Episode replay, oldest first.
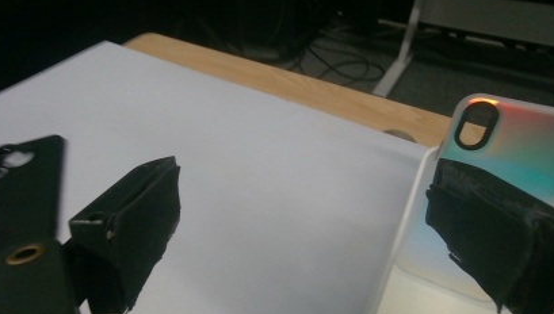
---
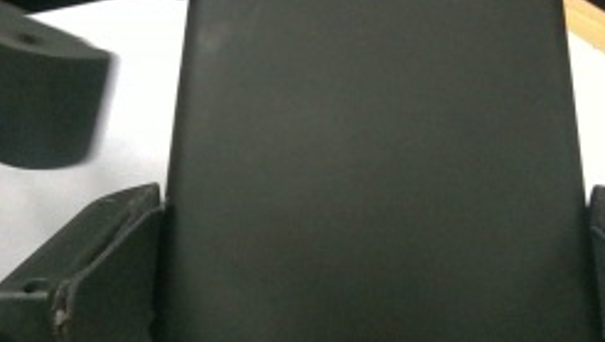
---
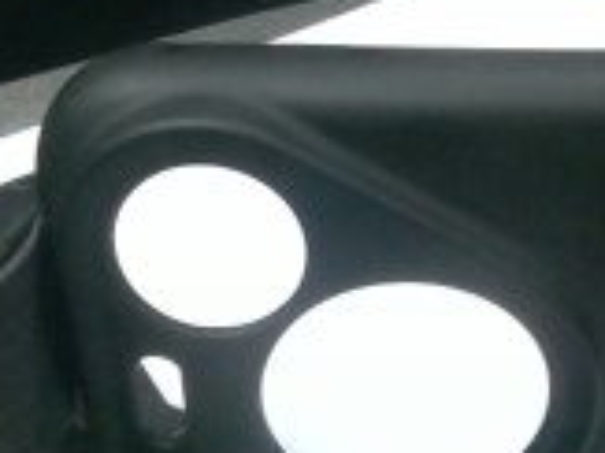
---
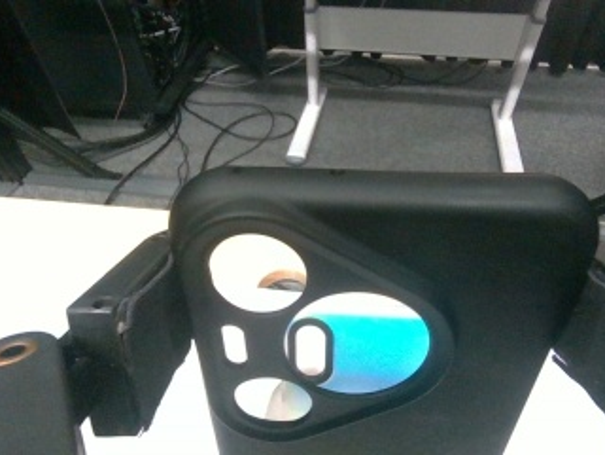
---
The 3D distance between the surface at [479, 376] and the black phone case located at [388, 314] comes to 25 mm.
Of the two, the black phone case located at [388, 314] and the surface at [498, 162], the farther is the surface at [498, 162].
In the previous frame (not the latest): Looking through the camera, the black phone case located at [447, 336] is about 79 mm away.
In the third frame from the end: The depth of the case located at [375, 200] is 83 mm.
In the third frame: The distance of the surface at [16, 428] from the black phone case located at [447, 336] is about 42 mm.
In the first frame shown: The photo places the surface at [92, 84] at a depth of 453 mm.
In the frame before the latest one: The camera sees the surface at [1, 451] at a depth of 77 mm.
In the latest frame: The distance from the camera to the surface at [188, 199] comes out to 75 mm.
